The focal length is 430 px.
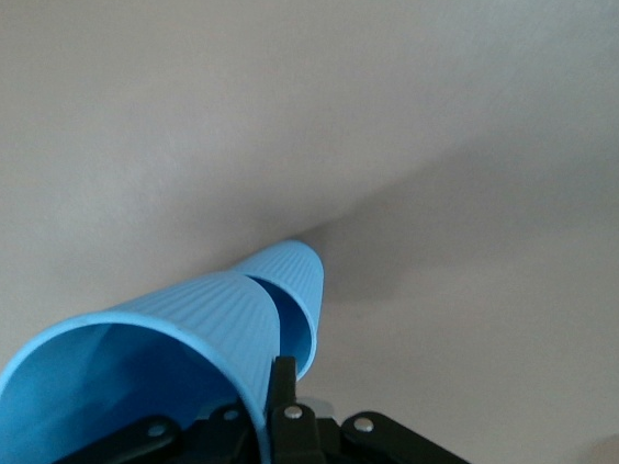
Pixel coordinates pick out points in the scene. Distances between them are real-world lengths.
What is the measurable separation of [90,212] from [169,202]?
8.2 centimetres

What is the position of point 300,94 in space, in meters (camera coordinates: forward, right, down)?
(0.312, -0.007, -0.101)

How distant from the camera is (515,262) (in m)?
0.317

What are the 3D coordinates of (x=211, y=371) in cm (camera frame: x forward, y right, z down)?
(20.9, -4.9, 6.9)

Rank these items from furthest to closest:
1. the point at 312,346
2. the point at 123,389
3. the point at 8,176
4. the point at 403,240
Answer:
the point at 8,176 > the point at 403,240 > the point at 312,346 > the point at 123,389

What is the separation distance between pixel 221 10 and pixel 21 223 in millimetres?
278

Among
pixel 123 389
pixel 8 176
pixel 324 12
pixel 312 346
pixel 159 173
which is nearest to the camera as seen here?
pixel 123 389

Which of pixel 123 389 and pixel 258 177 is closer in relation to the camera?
pixel 123 389

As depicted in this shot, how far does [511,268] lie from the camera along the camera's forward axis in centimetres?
31.9

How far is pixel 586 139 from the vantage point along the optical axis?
0.284m

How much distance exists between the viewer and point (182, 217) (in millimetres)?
361

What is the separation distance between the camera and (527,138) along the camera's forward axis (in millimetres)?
291

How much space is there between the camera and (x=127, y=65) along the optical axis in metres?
0.331

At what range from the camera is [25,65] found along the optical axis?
13.74 inches

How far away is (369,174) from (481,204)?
0.274 ft

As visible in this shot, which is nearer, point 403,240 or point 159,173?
point 403,240

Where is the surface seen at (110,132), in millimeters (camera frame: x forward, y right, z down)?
(351, -168, -84)

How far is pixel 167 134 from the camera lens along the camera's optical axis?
342 mm

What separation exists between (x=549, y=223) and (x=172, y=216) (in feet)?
0.965

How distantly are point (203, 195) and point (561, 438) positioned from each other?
354 millimetres

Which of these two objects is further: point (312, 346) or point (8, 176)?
point (8, 176)

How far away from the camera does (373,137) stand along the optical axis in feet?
1.019

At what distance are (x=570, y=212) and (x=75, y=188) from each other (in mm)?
401
